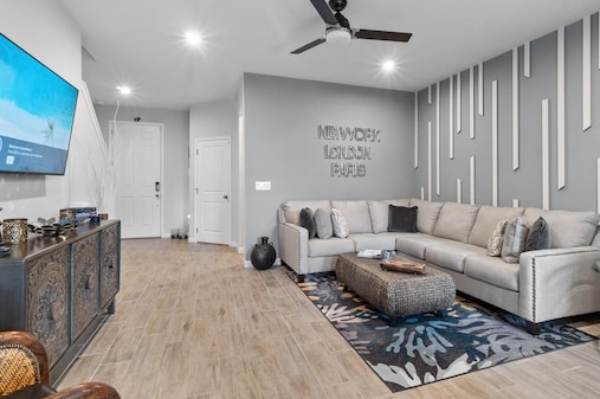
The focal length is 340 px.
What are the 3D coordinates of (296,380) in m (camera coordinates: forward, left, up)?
(2.12, 0.01, -1.09)

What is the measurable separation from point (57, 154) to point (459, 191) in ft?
15.0

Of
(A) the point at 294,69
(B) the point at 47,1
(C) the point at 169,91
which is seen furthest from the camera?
(C) the point at 169,91

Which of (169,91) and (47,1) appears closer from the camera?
(47,1)

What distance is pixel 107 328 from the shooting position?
2991mm

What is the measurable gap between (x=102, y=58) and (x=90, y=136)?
1.28 m

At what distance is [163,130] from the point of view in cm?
743

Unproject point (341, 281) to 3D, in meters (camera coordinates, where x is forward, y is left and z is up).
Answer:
(3.67, -0.47, -0.88)

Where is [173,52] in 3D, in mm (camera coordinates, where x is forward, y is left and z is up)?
(4137, 1501, 1776)

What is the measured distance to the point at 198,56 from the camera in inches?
167

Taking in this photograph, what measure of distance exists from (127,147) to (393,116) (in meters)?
5.37

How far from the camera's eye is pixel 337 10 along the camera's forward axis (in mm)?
2861

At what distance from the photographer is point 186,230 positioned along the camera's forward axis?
7567mm

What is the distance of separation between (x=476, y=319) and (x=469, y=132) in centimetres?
266

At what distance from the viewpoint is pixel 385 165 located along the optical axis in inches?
220

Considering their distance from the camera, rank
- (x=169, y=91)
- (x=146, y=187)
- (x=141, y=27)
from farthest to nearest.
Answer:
(x=146, y=187) > (x=169, y=91) > (x=141, y=27)

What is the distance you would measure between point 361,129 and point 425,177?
132 centimetres

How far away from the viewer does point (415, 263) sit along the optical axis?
311cm

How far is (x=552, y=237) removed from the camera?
295cm

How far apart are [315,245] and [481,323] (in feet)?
6.75

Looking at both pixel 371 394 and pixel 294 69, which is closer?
pixel 371 394

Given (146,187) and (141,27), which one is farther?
(146,187)

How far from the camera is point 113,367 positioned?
2377 millimetres
